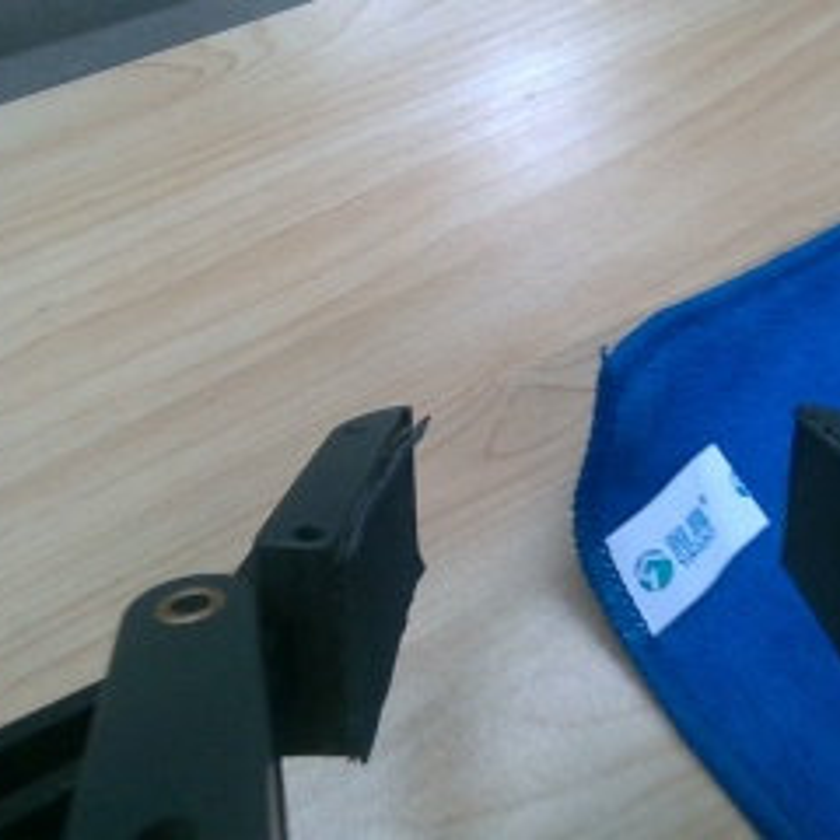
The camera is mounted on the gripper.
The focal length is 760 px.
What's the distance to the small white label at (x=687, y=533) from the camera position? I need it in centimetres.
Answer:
I'd estimate 15.5 cm.
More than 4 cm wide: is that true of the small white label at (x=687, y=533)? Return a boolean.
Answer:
False
